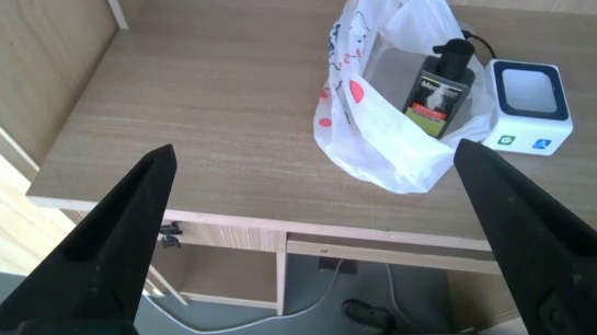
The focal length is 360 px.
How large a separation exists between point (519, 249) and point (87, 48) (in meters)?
0.597

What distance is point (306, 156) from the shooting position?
0.470 metres

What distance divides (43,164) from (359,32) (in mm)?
429

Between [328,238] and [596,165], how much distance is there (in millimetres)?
383

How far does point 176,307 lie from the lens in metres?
0.987

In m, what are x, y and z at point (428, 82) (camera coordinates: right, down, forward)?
(0.152, -0.100, 0.425)

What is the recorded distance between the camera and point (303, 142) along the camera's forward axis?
18.92 inches

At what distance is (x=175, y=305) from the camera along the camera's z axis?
0.988 m

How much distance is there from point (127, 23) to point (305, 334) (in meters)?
0.868

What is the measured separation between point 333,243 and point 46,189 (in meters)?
0.376

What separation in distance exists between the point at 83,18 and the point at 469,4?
67.1cm

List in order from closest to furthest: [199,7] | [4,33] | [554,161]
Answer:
[4,33] < [554,161] < [199,7]

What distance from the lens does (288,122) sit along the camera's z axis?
49.8cm

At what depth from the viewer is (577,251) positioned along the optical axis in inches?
3.34

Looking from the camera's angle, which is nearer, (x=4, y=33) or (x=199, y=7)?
(x=4, y=33)

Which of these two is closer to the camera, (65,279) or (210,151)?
(65,279)

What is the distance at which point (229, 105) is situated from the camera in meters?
0.506

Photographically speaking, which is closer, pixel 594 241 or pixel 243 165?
pixel 594 241

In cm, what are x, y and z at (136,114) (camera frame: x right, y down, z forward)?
(-22.9, -7.4, 48.5)

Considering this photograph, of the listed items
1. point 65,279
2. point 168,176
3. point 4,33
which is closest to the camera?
point 65,279

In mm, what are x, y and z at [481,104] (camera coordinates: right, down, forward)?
(225, -78, 449)

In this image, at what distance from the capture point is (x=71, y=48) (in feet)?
1.578

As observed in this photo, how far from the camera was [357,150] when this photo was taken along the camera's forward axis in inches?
16.46
